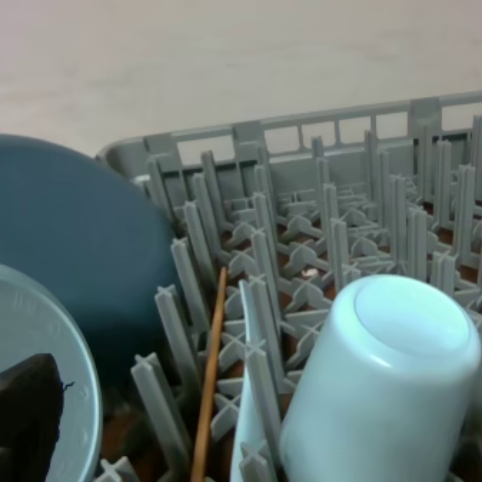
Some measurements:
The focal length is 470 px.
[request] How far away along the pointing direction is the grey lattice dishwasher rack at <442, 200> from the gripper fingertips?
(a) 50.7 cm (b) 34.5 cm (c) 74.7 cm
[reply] (b)
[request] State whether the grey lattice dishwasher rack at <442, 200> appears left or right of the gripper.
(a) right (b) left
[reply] (a)
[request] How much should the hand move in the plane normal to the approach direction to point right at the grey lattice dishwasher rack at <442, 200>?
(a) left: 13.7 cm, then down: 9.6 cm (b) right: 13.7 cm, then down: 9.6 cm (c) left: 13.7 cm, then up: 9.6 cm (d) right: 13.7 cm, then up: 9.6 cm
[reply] (b)
